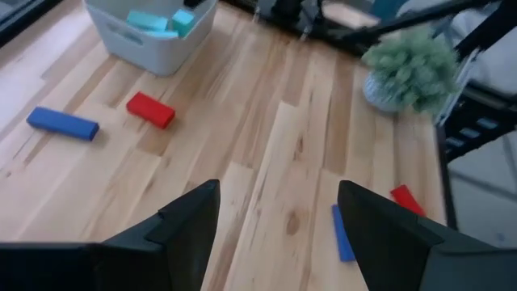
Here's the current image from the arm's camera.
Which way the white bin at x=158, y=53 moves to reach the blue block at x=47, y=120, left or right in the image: left.
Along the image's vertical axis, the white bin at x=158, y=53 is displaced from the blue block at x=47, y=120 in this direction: up.
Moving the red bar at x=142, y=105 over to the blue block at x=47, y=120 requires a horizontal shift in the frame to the left.
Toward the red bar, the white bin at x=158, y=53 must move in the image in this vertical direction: down.
